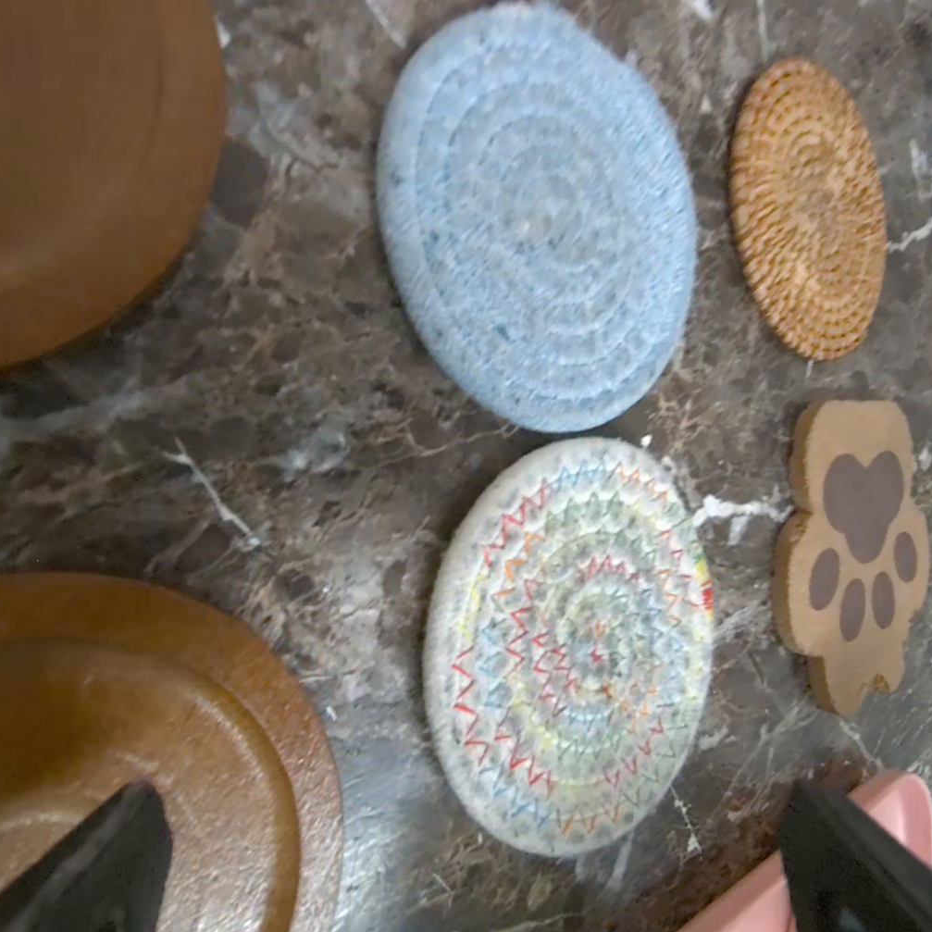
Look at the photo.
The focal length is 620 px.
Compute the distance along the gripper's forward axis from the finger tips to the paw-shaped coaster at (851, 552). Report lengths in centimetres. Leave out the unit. 14.8
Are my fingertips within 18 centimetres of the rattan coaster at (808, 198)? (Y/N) N
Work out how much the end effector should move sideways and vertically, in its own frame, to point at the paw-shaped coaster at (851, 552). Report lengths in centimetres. right: 15.2, down: 5.5
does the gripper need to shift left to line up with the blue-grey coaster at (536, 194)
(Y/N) N
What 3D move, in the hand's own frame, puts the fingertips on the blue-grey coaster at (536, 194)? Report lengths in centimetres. right: 1.6, up: 7.4, forward: 11.3
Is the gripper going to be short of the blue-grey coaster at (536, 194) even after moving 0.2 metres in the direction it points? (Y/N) N
